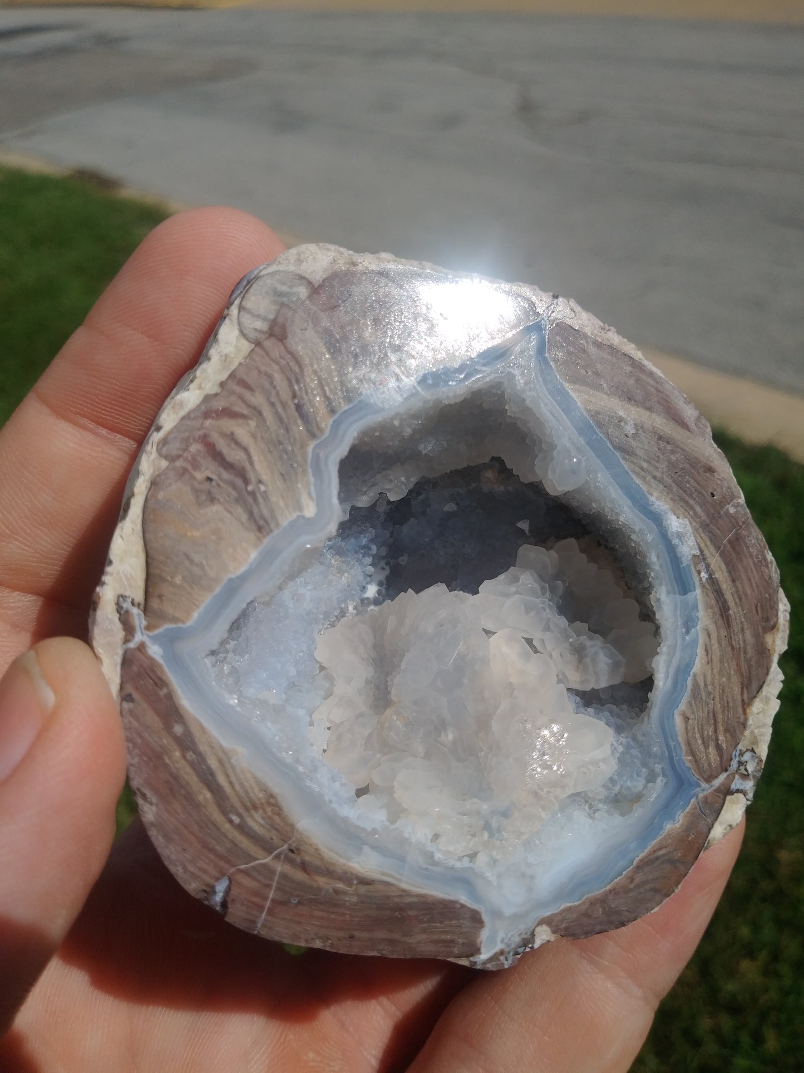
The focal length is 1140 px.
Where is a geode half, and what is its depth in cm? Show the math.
Location: (435, 616)
Edges: (280, 256), (564, 932)
Apparent size = sqrt((564 - 280)^2 + (932 - 256)^2) = 733 px
Real size: about 9.2 cm
Distance = focal length * real size / apparent size = 1140 * 9.2 / 733 = 14.3 cm
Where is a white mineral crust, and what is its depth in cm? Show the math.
Location: (481, 697)
Edges: (345, 775), (638, 607)
Apparent size = sqrt((638 - 345)^2 + (775 - 607)^2) = 338 px
Real size: about 4.4 cm
Distance = focal length * real size / apparent size = 1140 * 4.4 / 338 = 14.8 cm
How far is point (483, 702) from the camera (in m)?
0.146
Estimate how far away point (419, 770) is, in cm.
14.3
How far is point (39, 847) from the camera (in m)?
0.126
